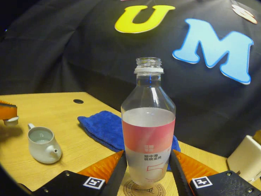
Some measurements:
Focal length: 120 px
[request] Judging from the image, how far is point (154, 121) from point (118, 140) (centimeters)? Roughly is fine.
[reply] 23 cm
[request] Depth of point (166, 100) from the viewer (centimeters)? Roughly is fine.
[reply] 10 cm
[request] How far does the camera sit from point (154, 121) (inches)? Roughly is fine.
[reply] 4 in
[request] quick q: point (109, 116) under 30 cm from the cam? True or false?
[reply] false
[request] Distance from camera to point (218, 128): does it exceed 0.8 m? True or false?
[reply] false
